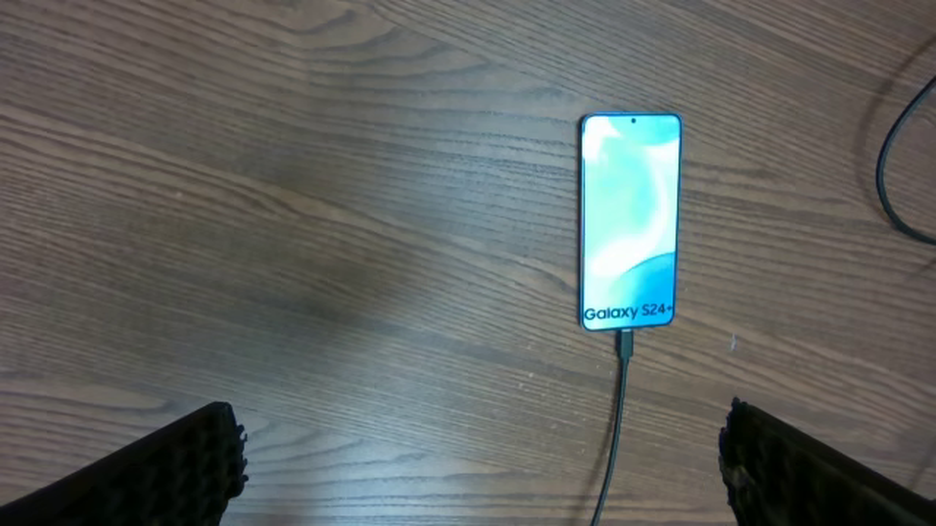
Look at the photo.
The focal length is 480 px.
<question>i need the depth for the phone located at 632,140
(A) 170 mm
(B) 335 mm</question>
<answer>(B)</answer>
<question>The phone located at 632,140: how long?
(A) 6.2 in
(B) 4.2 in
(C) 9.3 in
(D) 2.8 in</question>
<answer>(A)</answer>
